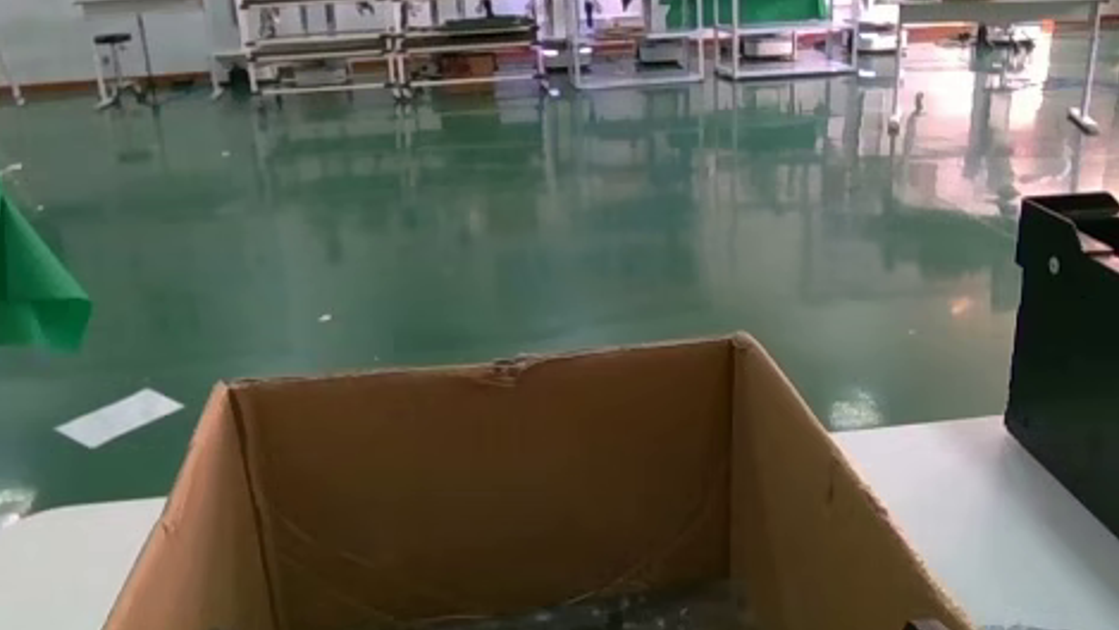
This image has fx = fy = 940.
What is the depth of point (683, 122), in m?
5.406
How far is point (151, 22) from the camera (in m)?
6.612
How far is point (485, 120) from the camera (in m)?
5.773
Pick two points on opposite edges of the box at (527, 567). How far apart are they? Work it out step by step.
True span: about 24.6 cm
Endpoints: (142, 552), (936, 583)
Span in the image = sqrt((936 - 142)^2 + (583 - 552)^2) = 795 px
